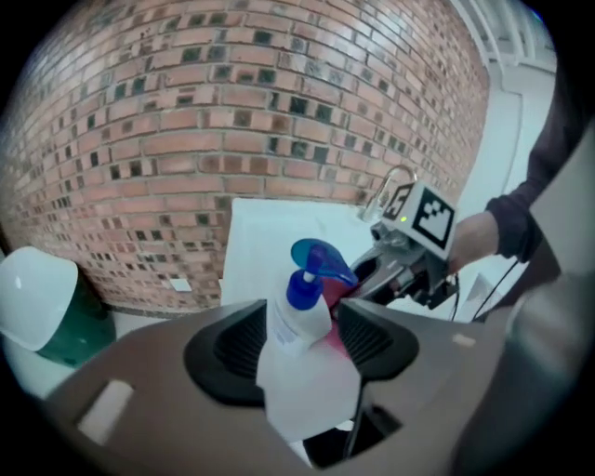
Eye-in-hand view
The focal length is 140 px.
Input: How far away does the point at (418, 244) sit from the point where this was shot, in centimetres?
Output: 12.0
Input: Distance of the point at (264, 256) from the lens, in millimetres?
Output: 302
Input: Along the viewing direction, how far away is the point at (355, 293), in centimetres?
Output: 14.8
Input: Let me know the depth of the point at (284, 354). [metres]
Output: 0.152
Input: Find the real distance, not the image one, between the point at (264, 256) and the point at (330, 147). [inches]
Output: 15.3
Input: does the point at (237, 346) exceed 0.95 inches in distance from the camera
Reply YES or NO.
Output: YES
